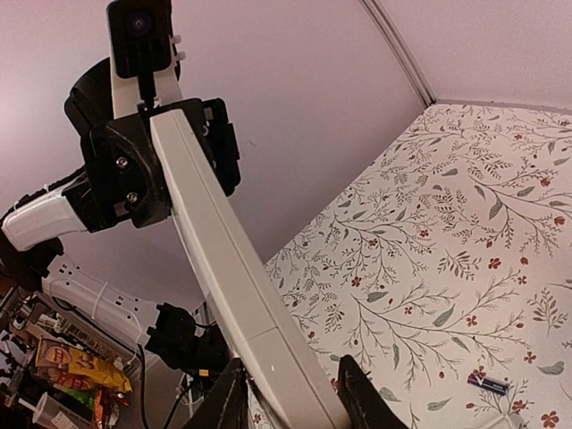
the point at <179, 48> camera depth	20 inches
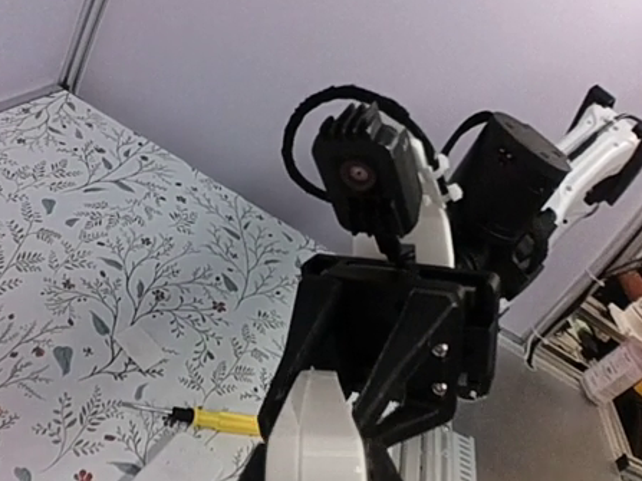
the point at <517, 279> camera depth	13 inches
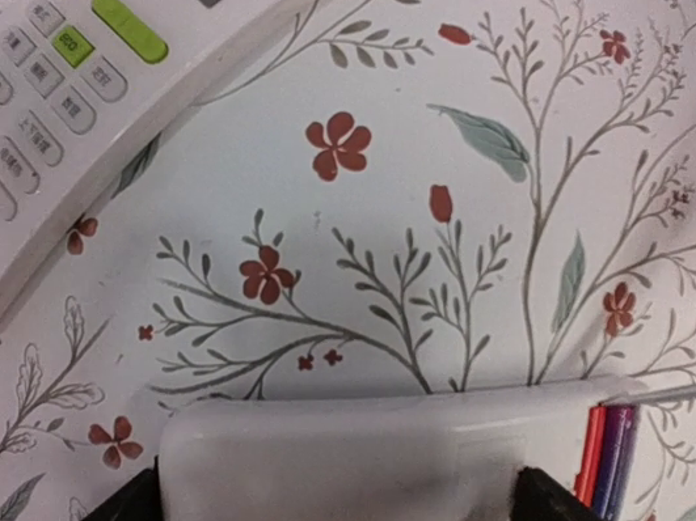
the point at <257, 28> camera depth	4 inches
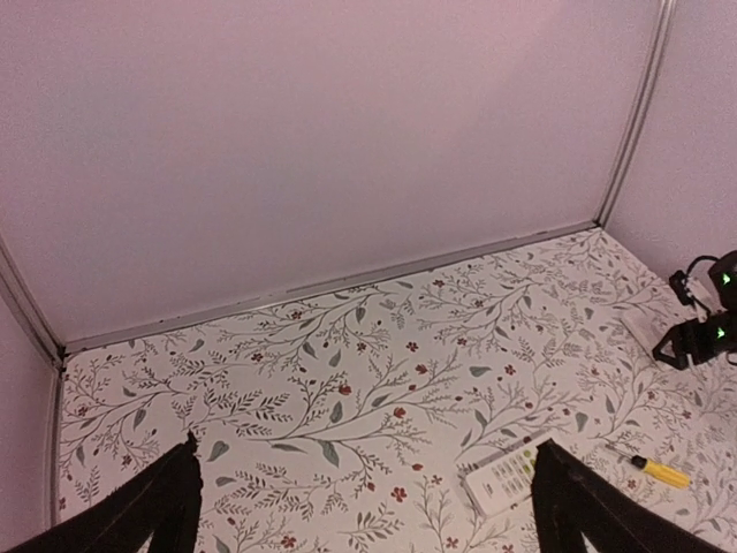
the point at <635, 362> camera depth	20 inches
